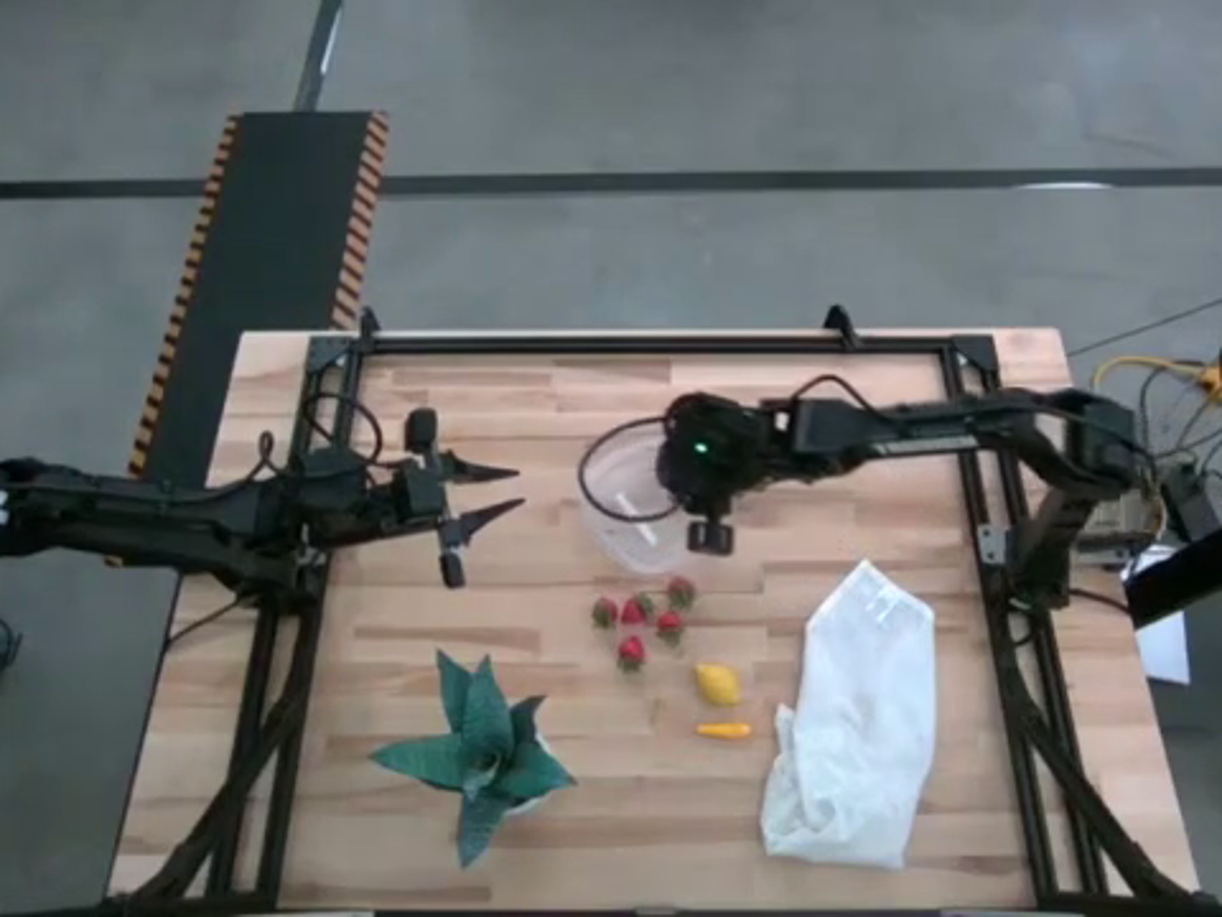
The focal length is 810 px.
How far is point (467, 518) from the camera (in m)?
0.82
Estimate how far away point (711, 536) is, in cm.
90.9
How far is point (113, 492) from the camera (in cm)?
74.7
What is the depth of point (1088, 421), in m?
0.70
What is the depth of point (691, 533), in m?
0.91
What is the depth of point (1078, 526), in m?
0.80
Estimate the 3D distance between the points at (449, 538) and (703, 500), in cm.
29.0
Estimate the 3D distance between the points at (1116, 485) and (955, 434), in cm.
13.3
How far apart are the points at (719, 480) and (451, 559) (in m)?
0.29
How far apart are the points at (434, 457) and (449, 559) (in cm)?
11.3
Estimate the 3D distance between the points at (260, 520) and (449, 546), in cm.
18.1
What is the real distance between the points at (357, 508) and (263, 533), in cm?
10.0
